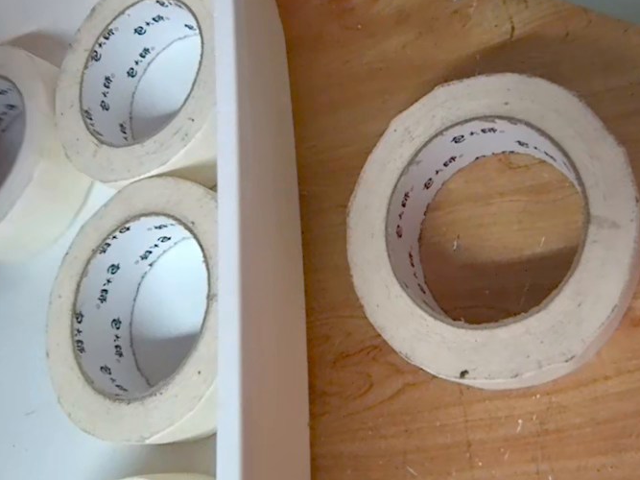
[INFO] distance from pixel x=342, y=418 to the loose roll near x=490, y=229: 103 millimeters
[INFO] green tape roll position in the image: Not in the image
